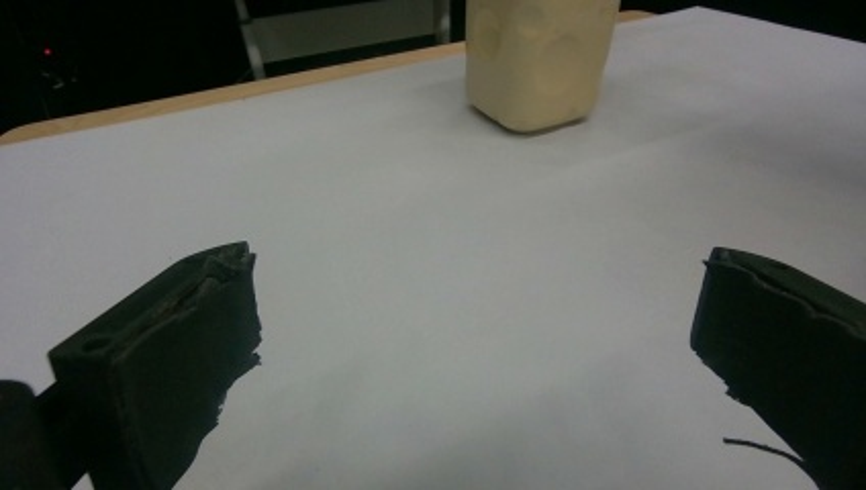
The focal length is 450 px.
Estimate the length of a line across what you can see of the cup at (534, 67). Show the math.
True span ≈ 9.6 cm
Endpoints: (466, 67), (603, 67)
Apparent span = 603 − 466 = 137 px
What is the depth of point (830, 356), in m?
0.062
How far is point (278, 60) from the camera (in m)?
1.613
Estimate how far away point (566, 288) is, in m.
0.208
